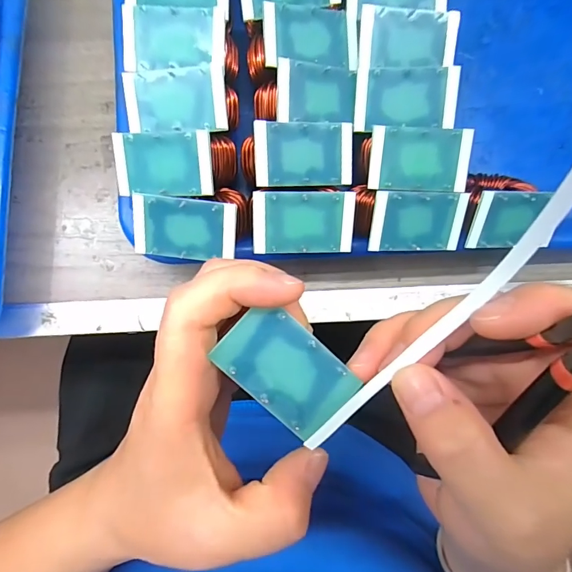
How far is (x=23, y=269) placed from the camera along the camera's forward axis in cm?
24.5

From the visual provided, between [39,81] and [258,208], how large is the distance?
17.7 centimetres

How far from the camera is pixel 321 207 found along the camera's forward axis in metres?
0.195

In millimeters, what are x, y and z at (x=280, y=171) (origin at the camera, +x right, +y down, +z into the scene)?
(-3, -56, 196)

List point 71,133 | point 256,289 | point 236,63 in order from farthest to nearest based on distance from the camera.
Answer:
point 71,133 → point 236,63 → point 256,289

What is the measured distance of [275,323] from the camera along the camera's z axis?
0.140 m

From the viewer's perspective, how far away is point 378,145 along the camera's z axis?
0.197 m

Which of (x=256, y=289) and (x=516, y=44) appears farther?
(x=516, y=44)

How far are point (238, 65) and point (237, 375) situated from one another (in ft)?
0.585

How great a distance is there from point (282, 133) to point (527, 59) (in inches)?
7.05

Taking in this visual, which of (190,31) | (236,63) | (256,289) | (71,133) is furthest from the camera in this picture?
(71,133)

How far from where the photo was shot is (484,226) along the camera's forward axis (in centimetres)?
20.2

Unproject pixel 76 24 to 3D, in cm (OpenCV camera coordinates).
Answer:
(-13.2, -16.5, 25.2)

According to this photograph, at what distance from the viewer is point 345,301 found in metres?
0.251

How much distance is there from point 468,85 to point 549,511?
237mm

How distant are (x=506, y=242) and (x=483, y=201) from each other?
29mm

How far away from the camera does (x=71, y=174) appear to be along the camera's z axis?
0.811ft

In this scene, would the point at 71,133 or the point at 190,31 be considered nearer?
the point at 190,31

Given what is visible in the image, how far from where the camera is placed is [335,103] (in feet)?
0.670

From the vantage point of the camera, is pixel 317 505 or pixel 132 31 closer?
pixel 132 31

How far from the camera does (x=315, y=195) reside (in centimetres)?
19.2

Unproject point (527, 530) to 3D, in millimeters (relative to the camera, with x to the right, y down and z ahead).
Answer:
(71, 72, 117)

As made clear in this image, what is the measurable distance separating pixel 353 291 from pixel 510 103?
0.156 metres
